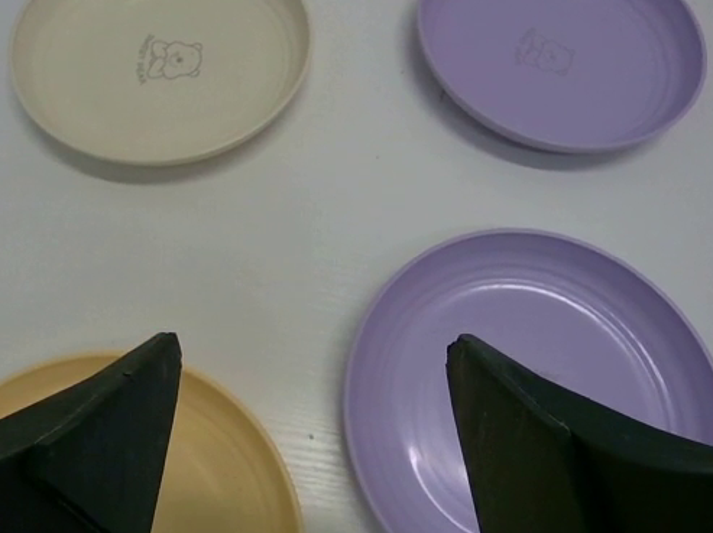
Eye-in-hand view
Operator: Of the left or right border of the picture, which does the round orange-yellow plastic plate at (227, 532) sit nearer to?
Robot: left
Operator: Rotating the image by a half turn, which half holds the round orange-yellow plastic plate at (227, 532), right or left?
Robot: right
